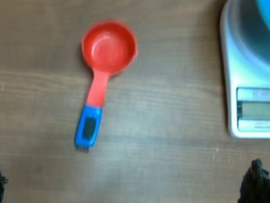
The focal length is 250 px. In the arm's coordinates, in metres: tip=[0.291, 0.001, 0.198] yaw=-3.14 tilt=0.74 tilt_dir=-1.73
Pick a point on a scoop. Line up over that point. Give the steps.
Scoop: at (98, 87)
Going straight down, the gripper lands at: (99, 164)
Error right in the picture: about -0.005 m
Error up in the picture: about 0.085 m
Picture right, in the arm's axes = (cos(yaw), sin(yaw)) = (cos(-3.14), sin(-3.14)) = (-1.000, -0.002)
Picture up, in the arm's axes = (-sin(yaw), cos(yaw)) = (0.002, -1.000)
Move = error right * picture right + error up * picture up = -0.005 * (-1.000, -0.002) + 0.085 * (0.002, -1.000) = (0.005, -0.085) m
Goal = tip + move = (0.291, 0.001) + (0.005, -0.085) = (0.296, -0.084) m
Distance to move = sqrt(0.005^2 + (-0.085)^2) = 0.085 m
Lined up before the move (within 0.02 m)? 0.085 >= 0.02, so no
